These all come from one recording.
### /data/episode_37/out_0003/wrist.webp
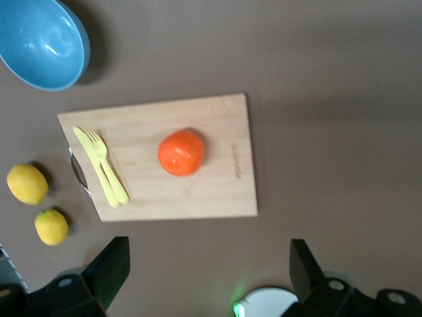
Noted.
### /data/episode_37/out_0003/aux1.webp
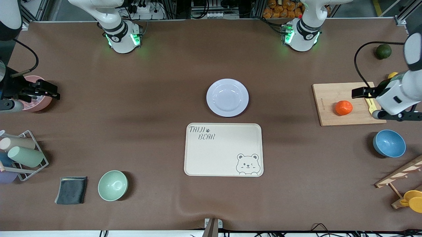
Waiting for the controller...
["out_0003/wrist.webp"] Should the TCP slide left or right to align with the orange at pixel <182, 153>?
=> Left
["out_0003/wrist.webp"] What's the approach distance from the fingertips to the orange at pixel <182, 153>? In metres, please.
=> 0.256 metres
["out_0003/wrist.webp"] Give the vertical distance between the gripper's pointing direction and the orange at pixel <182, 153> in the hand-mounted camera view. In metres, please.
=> Up by 0.037 metres
